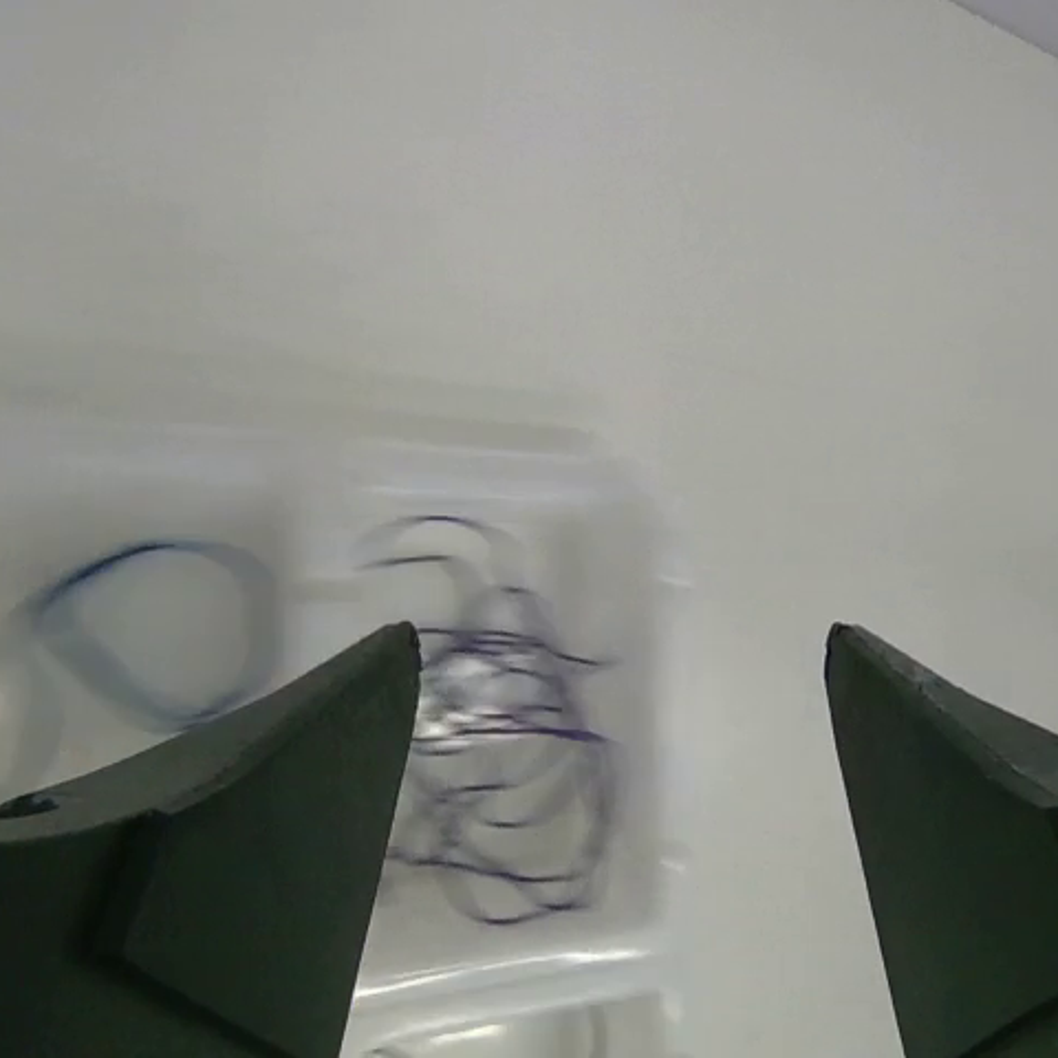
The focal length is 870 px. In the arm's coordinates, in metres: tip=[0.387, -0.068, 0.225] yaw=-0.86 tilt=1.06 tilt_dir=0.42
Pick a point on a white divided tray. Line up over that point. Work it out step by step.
White divided tray: pixel (29, 501)
Spot straight below the gripper: (382, 639)
Error right in the picture ≈ -0.119 m
Error up in the picture ≈ 0.046 m
Picture right, in the arm's axes = (cos(yaw), sin(yaw)) = (cos(-0.86), sin(-0.86)) = (0.652, -0.758)
Picture up, in the arm's axes = (-sin(yaw), cos(yaw)) = (0.758, 0.652)
Move = error right * picture right + error up * picture up = -0.119 * (0.652, -0.758) + 0.046 * (0.758, 0.652) = (-0.043, 0.120) m
Goal = tip + move = (0.387, -0.068) + (-0.043, 0.120) = (0.344, 0.052) m
Distance to move = sqrt((-0.043)^2 + 0.120^2) = 0.127 m
Lined up before moving (within 0.02 m)? 0.127 >= 0.02, so no
